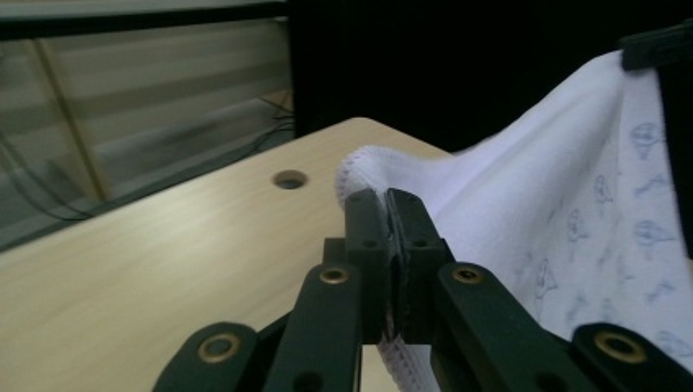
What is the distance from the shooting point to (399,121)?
1.31 m

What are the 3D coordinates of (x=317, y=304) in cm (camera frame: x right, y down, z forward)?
(-0.5, 1.9, 6.3)

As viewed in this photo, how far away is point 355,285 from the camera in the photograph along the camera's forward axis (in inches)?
2.71

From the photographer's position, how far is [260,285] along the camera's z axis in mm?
350

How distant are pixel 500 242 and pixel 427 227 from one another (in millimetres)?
123

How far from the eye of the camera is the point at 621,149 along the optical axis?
25.5 cm

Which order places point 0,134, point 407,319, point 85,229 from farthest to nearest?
1. point 0,134
2. point 85,229
3. point 407,319

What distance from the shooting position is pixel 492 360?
2.03 inches

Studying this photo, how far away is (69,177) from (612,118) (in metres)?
1.71

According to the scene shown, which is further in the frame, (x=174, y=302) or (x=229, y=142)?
(x=229, y=142)

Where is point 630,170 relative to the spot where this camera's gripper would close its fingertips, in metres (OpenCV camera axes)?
(0.190, -0.026, 0.135)

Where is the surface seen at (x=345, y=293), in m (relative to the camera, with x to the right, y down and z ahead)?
(0.000, 0.018, 0.067)

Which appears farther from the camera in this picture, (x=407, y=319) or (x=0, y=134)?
(x=0, y=134)

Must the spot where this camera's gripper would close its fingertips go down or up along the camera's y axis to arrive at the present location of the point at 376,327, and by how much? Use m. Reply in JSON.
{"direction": "down", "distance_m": 0.023}

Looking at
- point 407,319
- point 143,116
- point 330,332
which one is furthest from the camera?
point 143,116

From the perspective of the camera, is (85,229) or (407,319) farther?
(85,229)

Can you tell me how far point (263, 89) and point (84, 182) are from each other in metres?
0.91

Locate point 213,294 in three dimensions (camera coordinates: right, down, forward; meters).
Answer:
(-0.127, 0.094, 0.337)

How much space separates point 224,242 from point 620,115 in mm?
381

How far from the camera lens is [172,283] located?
344mm

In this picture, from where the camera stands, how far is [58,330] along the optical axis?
29.6 cm

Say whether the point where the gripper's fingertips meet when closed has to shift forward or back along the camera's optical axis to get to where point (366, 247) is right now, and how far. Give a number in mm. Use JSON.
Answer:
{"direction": "back", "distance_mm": 32}

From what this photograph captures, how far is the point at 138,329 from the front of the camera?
0.30m

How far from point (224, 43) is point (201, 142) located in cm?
52.8

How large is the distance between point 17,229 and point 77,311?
126.5 centimetres

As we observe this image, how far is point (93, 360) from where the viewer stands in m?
0.28

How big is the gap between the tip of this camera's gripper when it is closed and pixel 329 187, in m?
0.38
